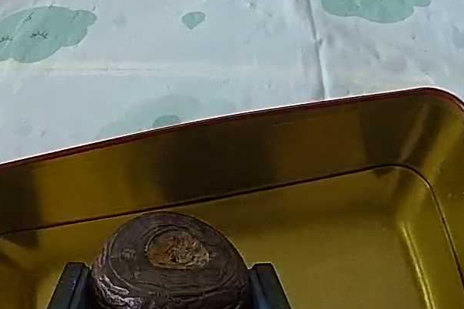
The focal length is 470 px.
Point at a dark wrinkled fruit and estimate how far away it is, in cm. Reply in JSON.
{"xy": [171, 284], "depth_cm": 10.7}
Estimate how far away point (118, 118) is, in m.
0.20
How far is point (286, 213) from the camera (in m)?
0.16
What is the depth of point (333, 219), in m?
0.16
